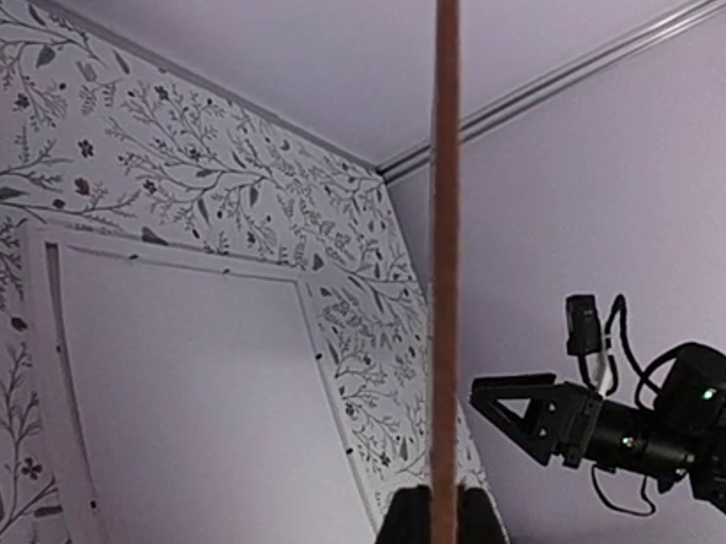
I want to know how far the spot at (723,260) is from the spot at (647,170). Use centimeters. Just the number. 18.6
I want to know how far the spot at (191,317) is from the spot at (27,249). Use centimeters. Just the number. 16.4
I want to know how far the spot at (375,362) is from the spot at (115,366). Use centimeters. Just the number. 38.2
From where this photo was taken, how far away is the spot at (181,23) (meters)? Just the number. 0.591
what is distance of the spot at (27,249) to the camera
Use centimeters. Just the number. 39.4
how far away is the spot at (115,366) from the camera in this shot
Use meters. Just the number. 0.427
